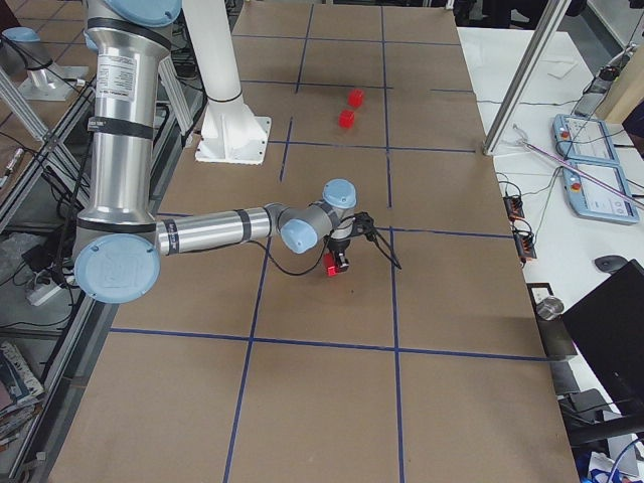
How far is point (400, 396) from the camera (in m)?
0.94
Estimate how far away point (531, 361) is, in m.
0.98
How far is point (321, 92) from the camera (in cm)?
168.5
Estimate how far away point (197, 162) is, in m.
1.41
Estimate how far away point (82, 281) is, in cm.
55.2
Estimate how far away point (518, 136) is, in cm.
165.7
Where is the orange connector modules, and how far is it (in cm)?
(523, 239), 128.9 cm
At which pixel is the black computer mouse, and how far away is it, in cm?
(610, 264), 125.9 cm
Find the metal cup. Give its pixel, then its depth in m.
(547, 309), 1.084 m
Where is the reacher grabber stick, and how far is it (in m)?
(525, 141), 1.648 m
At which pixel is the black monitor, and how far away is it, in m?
(607, 328), 0.859 m
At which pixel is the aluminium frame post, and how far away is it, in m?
(545, 26), 1.050 m
